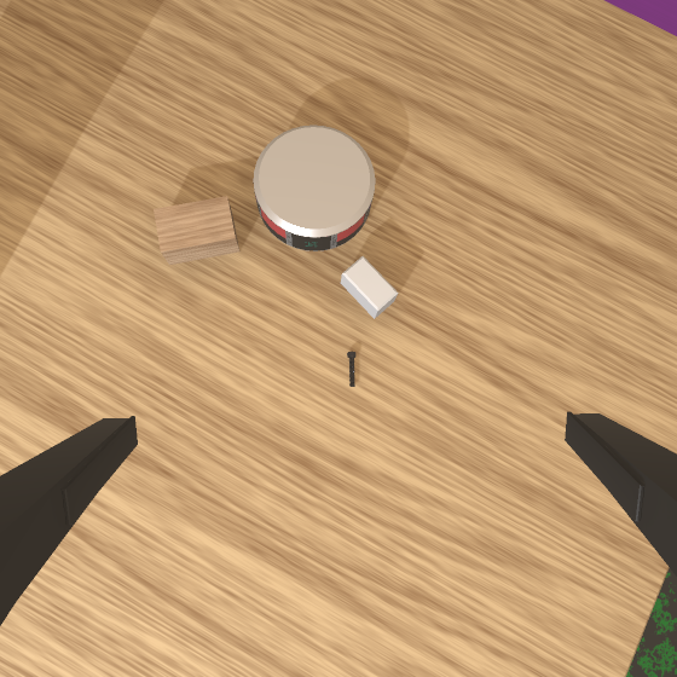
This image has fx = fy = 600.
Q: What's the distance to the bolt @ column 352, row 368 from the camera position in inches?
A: 16.3
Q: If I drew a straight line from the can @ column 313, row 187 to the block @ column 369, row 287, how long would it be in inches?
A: 3.1
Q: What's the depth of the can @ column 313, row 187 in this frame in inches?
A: 16.1
